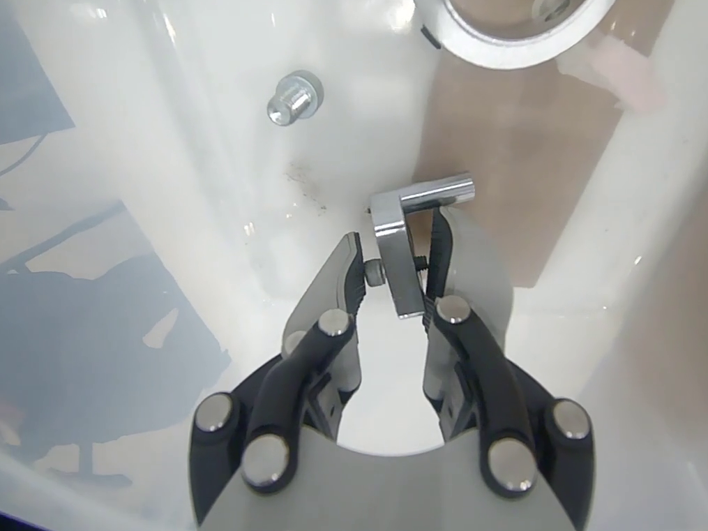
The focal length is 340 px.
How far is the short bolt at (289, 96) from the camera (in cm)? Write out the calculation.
Real span ≈ 1.3 cm
Edge pixels: (275, 89), (316, 110)
Span in pixels = √((316 − 275)² + (110 − 89)²) = 46 px
Distance from the camera = focal length × real span / span in pixels = 340 × 1.3 / 46 = 9.6 cm
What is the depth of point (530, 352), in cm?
18.3
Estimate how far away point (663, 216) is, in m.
0.128
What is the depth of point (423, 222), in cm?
12.9
